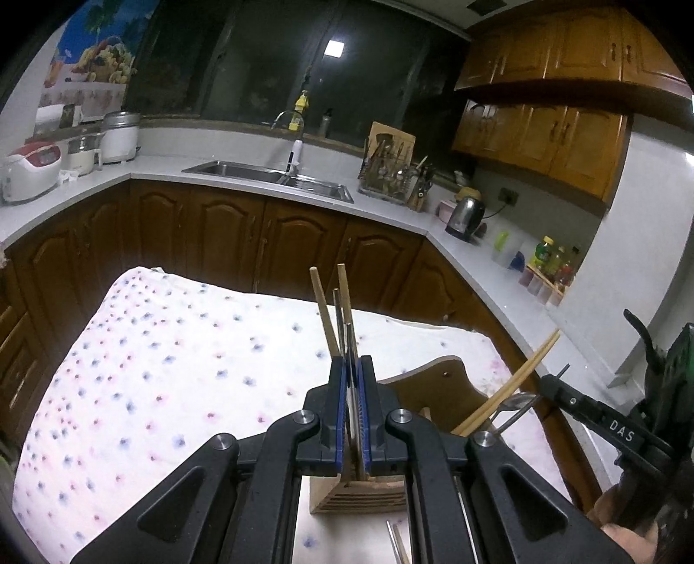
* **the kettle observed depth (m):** 1.19
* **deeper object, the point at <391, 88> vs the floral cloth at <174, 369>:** point at <391, 88>
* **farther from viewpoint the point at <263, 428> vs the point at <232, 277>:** point at <232, 277>
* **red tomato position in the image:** No red tomato in view
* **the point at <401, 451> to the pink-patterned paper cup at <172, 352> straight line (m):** Not found
